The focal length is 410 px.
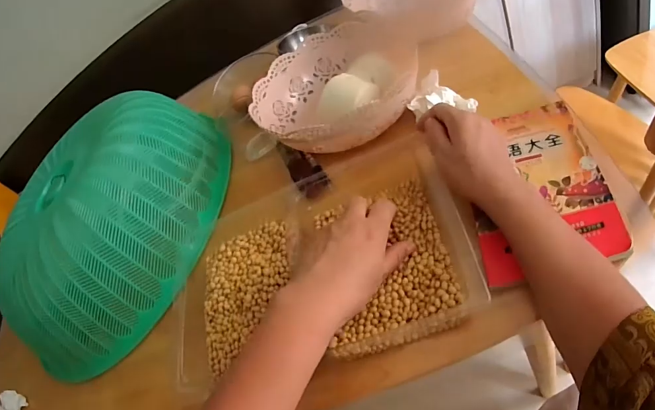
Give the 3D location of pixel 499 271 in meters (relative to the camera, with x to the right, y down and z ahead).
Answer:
(0.158, 0.060, 0.347)

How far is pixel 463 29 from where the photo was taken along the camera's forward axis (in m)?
0.57

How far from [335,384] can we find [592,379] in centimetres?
22.9

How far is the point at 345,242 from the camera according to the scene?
1.143ft

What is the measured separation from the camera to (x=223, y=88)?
0.72m

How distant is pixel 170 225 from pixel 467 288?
0.39 metres

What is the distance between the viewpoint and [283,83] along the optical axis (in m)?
0.61

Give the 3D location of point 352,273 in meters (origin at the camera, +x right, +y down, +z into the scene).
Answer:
(0.020, 0.056, 0.328)

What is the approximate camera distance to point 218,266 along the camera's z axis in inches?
18.61

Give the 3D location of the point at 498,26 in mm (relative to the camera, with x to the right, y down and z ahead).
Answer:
(529, -581, 1122)

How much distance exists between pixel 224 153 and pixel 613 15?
4.659 feet

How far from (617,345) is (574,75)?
154.0cm

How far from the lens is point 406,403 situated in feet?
3.53

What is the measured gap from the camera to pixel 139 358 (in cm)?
49.2

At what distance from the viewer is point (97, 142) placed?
56.6 centimetres

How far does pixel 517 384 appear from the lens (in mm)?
859
